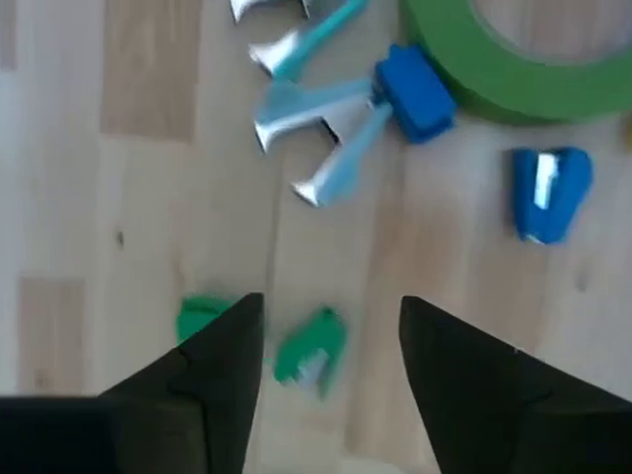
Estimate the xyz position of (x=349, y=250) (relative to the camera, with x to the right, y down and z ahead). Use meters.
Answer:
(0.015, 0.006, 0.199)

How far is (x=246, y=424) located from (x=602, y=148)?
18.4cm

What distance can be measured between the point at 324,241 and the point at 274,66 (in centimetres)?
7.9

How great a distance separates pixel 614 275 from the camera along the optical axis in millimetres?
193

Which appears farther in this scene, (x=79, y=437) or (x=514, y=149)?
(x=514, y=149)

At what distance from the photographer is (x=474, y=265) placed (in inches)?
7.72

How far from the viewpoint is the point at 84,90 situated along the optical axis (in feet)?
0.64

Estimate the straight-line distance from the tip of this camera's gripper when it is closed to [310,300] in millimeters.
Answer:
95

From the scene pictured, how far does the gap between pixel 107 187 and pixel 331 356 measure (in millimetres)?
133

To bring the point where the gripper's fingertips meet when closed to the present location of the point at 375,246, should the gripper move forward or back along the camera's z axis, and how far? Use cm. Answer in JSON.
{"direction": "forward", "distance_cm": 8.8}

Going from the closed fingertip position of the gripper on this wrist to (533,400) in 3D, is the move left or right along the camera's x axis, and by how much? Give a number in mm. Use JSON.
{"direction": "right", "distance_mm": 25}

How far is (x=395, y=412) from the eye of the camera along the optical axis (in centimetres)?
20.9

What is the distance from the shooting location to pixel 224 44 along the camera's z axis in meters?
0.19

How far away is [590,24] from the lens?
179 millimetres

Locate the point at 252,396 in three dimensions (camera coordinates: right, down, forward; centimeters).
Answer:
(-1.4, 3.4, 9.0)

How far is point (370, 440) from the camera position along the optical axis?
211 mm

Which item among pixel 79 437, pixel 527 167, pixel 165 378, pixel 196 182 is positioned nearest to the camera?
pixel 79 437

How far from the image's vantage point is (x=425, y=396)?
0.298 feet

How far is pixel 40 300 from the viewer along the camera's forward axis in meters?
0.21

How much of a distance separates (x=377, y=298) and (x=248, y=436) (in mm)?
122

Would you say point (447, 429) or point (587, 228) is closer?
point (447, 429)

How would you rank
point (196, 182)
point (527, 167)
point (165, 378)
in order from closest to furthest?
1. point (165, 378)
2. point (527, 167)
3. point (196, 182)

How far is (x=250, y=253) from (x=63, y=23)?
0.453ft

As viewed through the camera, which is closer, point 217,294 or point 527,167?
point 527,167

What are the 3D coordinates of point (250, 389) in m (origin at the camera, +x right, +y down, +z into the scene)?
(-0.014, 0.032, 0.088)

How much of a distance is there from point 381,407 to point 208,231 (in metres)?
0.12

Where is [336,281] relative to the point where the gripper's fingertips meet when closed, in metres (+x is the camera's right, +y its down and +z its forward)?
(0.004, 0.001, 0.092)
